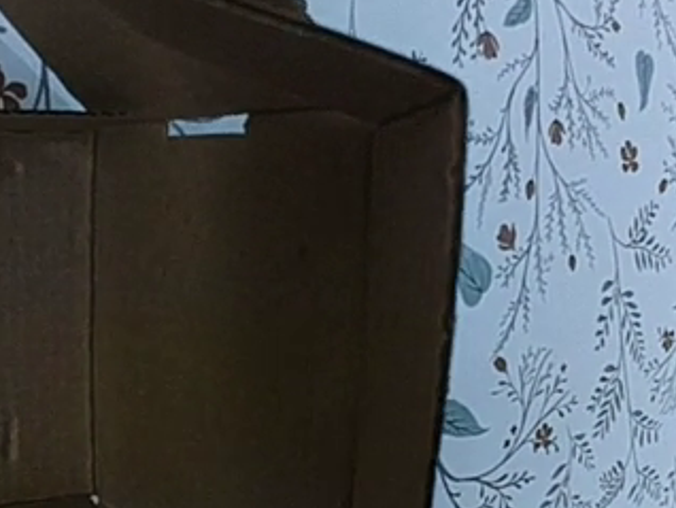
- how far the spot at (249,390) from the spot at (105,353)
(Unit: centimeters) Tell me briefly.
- Somewhere around 6.5cm.
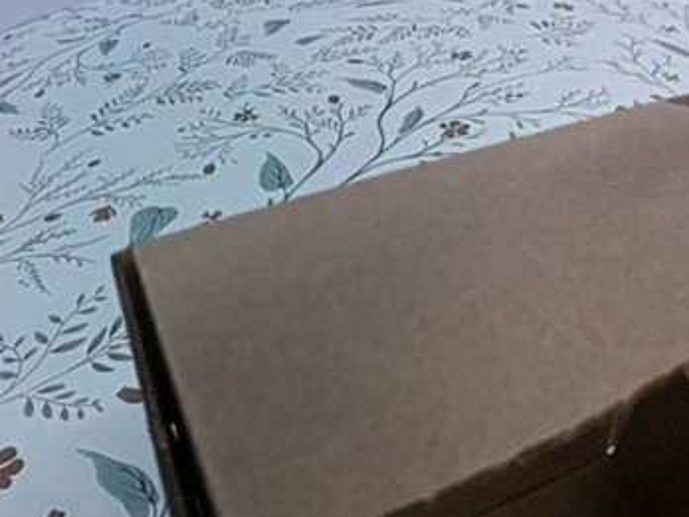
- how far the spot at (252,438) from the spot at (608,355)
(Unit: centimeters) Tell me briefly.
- Somewhere around 3.3cm.
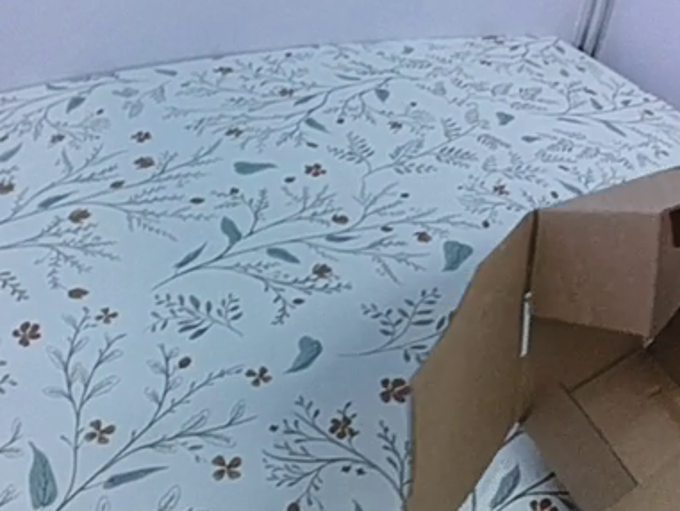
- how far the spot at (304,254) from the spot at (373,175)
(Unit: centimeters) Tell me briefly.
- Somewhere around 10.7cm.
